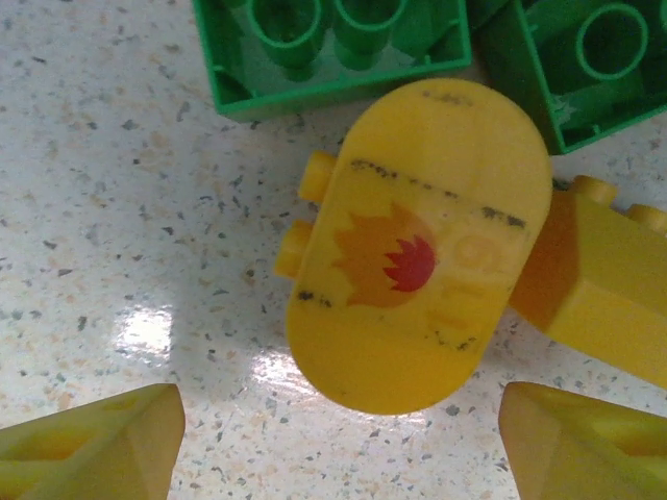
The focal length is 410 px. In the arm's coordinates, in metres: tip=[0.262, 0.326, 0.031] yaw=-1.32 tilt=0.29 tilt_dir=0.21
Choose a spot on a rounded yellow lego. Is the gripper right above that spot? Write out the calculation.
Rounded yellow lego: at (434, 193)
Going straight down, the gripper lands at: (339, 369)
Gap right in the image ≈ 0.015 m
Gap up in the image ≈ 0.048 m
Image right, in the arm's axes = (cos(yaw), sin(yaw)) = (cos(-1.32), sin(-1.32)) = (0.248, -0.969)
Image up, in the arm's axes = (-sin(yaw), cos(yaw)) = (0.969, 0.248)
Move = gap right · image right + gap up · image up = 0.015 · (0.248, -0.969) + 0.048 · (0.969, 0.248) = (0.050, -0.003) m
Target = tip + move = (0.262, 0.326) + (0.050, -0.003) = (0.312, 0.323) m
Length of the move = √(0.050² + (-0.003)²) = 0.050 m
Lined up (within 0.02 m)? 0.050 ≥ 0.02, so no
